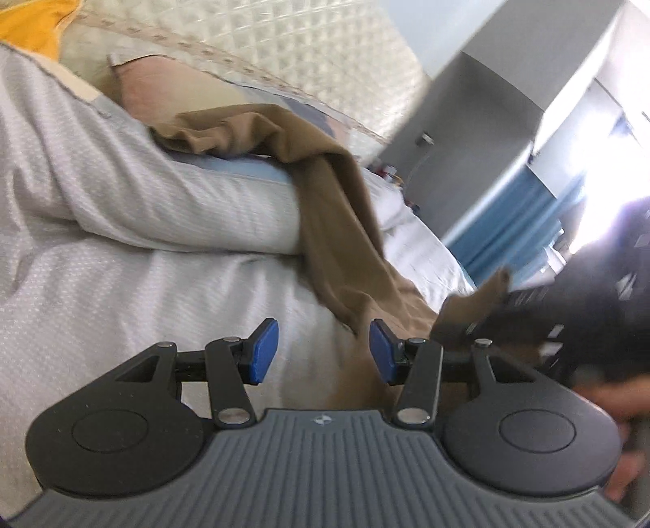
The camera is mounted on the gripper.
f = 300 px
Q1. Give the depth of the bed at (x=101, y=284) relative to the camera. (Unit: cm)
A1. 21.7 centimeters

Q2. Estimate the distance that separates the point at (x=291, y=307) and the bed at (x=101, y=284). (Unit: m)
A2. 0.214 meters

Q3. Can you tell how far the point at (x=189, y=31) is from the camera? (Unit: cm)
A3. 43.8 centimeters

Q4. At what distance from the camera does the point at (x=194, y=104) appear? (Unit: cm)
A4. 41.2 centimeters

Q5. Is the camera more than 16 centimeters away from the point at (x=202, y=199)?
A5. yes

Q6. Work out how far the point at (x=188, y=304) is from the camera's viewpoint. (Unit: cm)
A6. 26.7 centimeters

